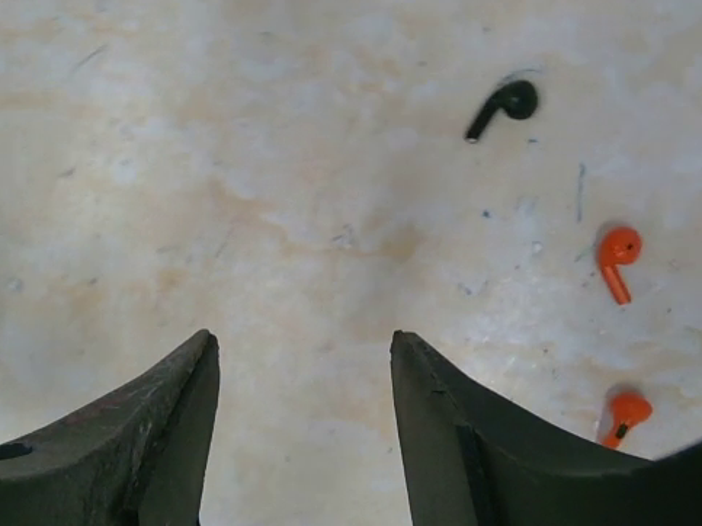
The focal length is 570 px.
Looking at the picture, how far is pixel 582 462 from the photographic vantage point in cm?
6.6

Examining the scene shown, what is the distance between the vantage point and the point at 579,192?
0.794 ft

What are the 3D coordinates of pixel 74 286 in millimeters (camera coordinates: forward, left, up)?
(277, 138, -12)

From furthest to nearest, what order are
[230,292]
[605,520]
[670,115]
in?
1. [230,292]
2. [670,115]
3. [605,520]

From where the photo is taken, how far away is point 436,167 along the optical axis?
0.811 feet

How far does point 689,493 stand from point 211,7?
0.847 ft

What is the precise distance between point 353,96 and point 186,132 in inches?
3.08

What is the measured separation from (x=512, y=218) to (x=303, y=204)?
0.09 metres

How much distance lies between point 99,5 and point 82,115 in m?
0.05

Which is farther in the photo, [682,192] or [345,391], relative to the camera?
[345,391]

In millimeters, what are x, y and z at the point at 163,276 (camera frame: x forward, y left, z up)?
(270, 90, -7)

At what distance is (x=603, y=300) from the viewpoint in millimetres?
248

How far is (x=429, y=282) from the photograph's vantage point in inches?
10.07

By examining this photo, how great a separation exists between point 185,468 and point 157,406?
2.1cm

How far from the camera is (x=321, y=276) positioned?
261 mm

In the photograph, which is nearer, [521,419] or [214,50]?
[521,419]

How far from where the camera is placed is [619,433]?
250 millimetres

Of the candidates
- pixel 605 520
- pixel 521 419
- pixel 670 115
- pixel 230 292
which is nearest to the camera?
pixel 605 520

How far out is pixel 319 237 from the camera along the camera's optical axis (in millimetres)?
258

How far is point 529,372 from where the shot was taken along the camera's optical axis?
0.844ft

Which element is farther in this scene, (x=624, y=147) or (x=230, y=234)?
(x=230, y=234)

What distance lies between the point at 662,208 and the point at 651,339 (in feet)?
0.18

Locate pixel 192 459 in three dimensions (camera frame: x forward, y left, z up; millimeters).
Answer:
(112, 32, -39)
